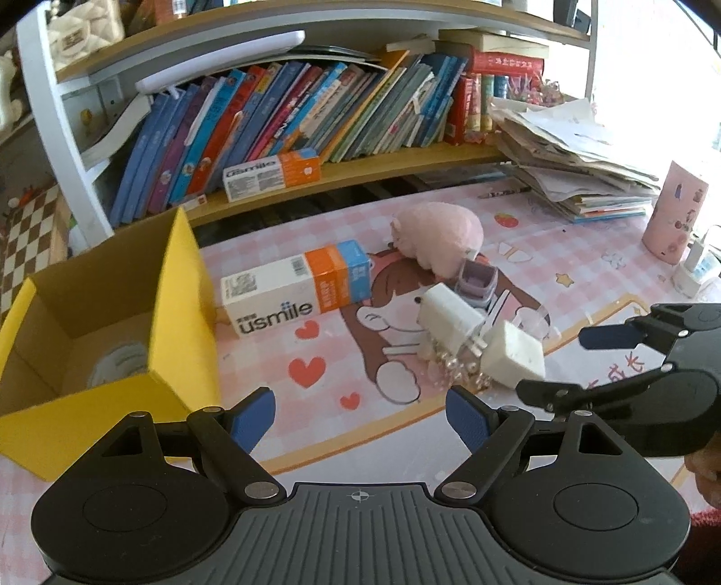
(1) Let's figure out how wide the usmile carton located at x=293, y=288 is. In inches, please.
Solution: Roughly 2.4 inches.
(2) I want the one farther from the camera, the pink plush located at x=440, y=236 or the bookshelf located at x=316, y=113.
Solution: The bookshelf is farther.
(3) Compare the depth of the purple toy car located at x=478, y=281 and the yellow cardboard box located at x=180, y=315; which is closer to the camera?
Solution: The yellow cardboard box, by the look of it.
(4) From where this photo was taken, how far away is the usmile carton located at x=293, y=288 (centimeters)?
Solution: It's roughly 31.5 centimeters from the lens.
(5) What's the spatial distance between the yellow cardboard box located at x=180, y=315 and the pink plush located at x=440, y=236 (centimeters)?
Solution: Looks like 25.6 centimeters.
